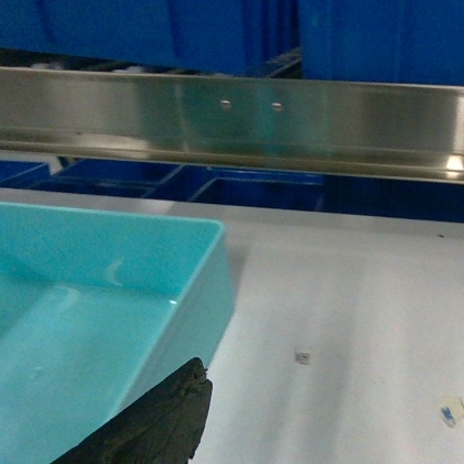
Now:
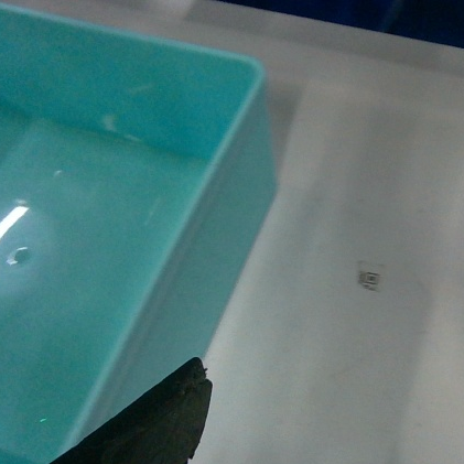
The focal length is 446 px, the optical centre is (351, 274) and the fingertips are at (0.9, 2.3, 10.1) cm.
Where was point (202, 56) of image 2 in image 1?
[178, 223]
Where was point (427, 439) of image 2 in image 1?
[353, 457]
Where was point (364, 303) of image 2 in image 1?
[300, 374]
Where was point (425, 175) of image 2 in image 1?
[337, 290]
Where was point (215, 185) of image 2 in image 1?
[188, 301]
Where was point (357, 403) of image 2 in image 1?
[300, 440]
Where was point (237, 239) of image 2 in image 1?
[206, 337]
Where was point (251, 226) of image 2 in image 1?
[216, 331]
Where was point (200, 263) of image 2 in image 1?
[176, 358]
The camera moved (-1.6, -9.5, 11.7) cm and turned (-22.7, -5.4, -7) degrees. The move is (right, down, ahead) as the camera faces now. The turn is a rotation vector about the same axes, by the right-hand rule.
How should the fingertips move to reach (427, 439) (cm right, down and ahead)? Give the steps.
Match in image 1: (353, 457)
Lens distortion: small
Corrected for the turn = (353, 457) rotated by (22.7, 5.4, 7) degrees = (384, 273)
Parallax in y = 273 - 439 = -166 px
Pixels from centre = 273 - 274 = -1 px
Depth = (focal length * move down - pixels from centre * move ahead) / parallax = (446 * (-9.5) - (-1) * 11.7) / (-166) = (-4237 - (-11.7)) / (-166) = -4225.3 / (-166) = 25.5 cm
Right of the camera = (x - centre x) * depth / focal length = (427 - 351) * 25.5 / 446 = 4.3 cm
Down from the camera = (y - centre y) * depth / focal length = (439 - 274) * 25.5 / 446 = 9.4 cm
From the fingertips = (right, down, depth) - fingertips = (4.3, 9.4, 25.5) - (0.9, 2.3, 10.1) = (3.4, 7.1, 15.4) cm
Between the fingers? no
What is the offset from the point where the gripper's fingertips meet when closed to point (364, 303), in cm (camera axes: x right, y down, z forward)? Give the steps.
Match in image 1: (300, 374)
Lens distortion: small
Corrected for the turn = (300, 374) rotated by (22.7, 5.4, 7) degrees = (342, 191)
Parallax in y = 191 - 303 = -112 px
Pixels from centre = 191 - 274 = -83 px
Depth = (focal length * move down - pixels from centre * move ahead) / parallax = (446 * (-9.5) - (-83) * 11.7) / (-112) = (-4237 - (-971.1)) / (-112) = -3265.9 / (-112) = 29.2 cm
Right of the camera = (x - centre x) * depth / focal length = (364 - 351) * 29.2 / 446 = 0.9 cm
Down from the camera = (y - centre y) * depth / focal length = (303 - 274) * 29.2 / 446 = 1.9 cm
From the fingertips = (right, down, depth) - fingertips = (0.9, 1.9, 29.2) - (0.9, 2.3, 10.1) = (0.0, -0.4, 19.1) cm
Between the fingers? no
